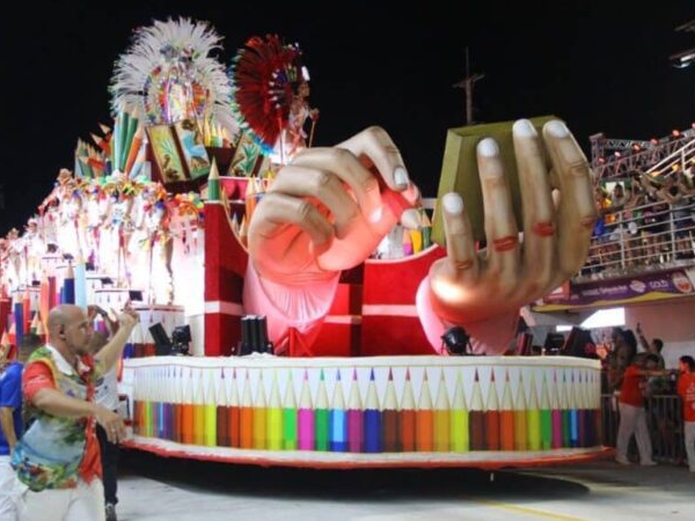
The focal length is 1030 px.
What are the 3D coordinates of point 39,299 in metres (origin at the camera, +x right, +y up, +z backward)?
(-5.52, -0.70, -18.44)

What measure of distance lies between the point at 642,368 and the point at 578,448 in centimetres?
398

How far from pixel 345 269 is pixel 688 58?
17.5 metres

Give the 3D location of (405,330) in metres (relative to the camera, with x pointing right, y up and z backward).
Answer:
(0.78, -0.93, -13.71)

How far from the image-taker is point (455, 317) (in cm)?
1254

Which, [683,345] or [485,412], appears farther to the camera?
[683,345]

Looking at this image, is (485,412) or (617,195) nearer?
(485,412)

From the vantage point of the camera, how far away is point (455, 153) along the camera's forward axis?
37.5ft

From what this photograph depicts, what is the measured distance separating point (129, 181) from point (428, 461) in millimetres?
8085

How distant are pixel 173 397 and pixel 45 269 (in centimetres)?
764

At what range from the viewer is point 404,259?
45.1 ft

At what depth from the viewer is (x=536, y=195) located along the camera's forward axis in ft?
35.7

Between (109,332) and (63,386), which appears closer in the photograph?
(63,386)

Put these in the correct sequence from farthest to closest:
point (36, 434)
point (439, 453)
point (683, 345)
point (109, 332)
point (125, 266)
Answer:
point (683, 345)
point (125, 266)
point (109, 332)
point (439, 453)
point (36, 434)

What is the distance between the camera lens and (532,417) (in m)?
11.4

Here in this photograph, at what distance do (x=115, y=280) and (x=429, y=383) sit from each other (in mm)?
7196

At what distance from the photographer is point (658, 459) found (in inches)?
611

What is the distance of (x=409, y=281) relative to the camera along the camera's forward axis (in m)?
13.7

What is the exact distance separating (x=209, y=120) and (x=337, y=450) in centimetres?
986

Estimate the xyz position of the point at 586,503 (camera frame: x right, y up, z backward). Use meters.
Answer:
(2.54, -2.58, -10.98)

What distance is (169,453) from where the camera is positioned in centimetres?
1237

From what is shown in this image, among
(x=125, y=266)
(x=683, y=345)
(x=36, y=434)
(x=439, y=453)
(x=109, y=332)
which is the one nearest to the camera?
(x=36, y=434)

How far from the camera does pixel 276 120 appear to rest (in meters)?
15.2
